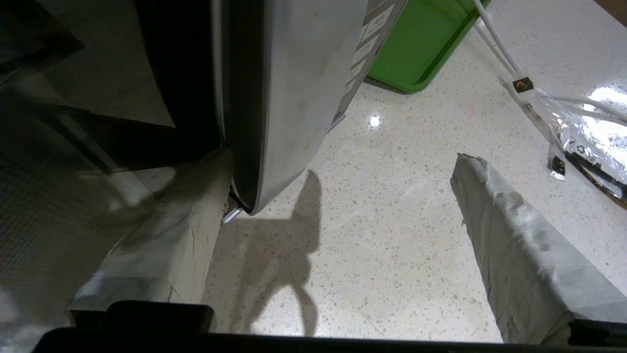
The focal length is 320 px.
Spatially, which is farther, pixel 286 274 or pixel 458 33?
pixel 458 33

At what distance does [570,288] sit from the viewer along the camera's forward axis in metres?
0.07

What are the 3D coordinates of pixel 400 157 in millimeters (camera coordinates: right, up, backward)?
(90, 20, -327)

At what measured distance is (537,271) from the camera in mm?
78

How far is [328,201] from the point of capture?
0.29 m

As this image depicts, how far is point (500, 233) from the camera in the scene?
0.309 ft

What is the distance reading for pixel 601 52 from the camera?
17.83 inches

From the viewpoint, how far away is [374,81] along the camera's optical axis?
1.163 feet

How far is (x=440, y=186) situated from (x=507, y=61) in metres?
0.21

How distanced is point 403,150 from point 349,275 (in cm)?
14.2

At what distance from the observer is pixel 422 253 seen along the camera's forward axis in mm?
294

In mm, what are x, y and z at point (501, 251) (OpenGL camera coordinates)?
(56, -22, -93)

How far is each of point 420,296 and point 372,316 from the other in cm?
5.0

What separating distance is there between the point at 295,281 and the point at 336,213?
0.231 feet

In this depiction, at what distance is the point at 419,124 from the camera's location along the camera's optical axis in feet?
1.14

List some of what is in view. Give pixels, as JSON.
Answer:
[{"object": "curved silver handle strip", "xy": [294, 88]}]

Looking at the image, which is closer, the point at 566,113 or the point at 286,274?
the point at 286,274
